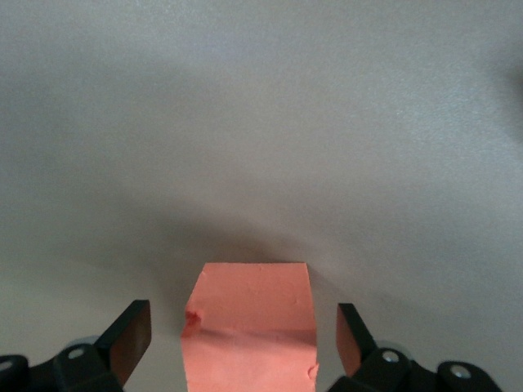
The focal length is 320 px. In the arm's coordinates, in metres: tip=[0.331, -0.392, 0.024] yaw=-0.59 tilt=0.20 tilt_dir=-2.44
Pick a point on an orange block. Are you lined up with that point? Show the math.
Orange block: at (250, 322)
Where the gripper would land: (244, 319)
Gap right in the image ≈ 0.005 m
Gap up in the image ≈ 0.014 m
Image right, in the arm's axes = (cos(yaw), sin(yaw)) = (cos(-0.59), sin(-0.59)) = (0.831, -0.556)
Image up, in the arm's axes = (-sin(yaw), cos(yaw)) = (0.556, 0.831)
Move = gap right × image right + gap up × image up = 0.005 × (0.831, -0.556) + 0.014 × (0.556, 0.831) = (0.012, 0.009) m
New position = tip + move = (0.331, -0.392) + (0.012, 0.009) = (0.343, -0.383) m
Length of the move = √(0.012² + 0.009²) = 0.015 m
Lined up (within 0.02 m)? 0.015 < 0.02, so yes
